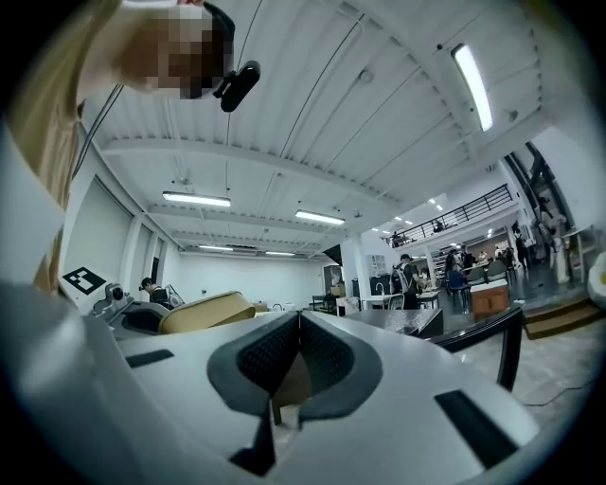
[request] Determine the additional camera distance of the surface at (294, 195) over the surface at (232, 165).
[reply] 84 cm
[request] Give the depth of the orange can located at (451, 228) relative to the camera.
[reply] No orange can in view
